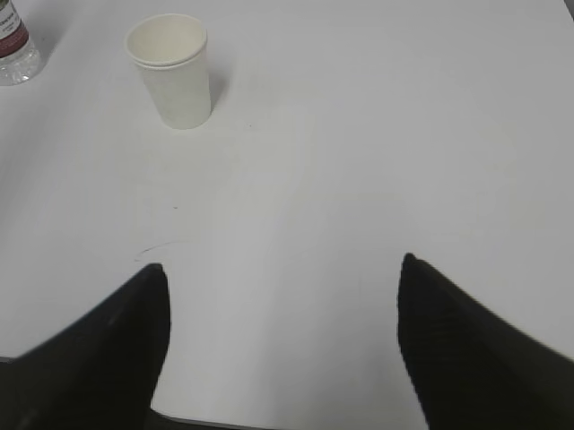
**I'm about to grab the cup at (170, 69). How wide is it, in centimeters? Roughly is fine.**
around 6 cm

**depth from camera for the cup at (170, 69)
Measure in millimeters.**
around 374 mm

